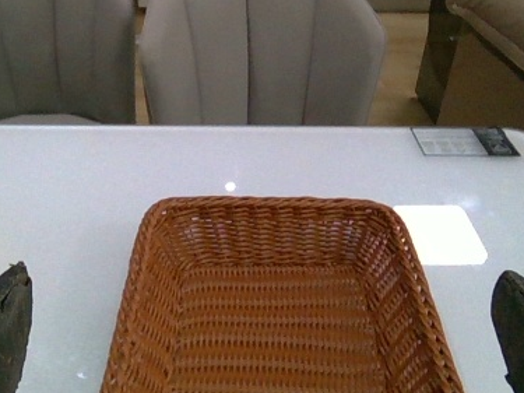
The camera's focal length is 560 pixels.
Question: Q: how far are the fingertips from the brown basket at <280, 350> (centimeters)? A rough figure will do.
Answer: 40

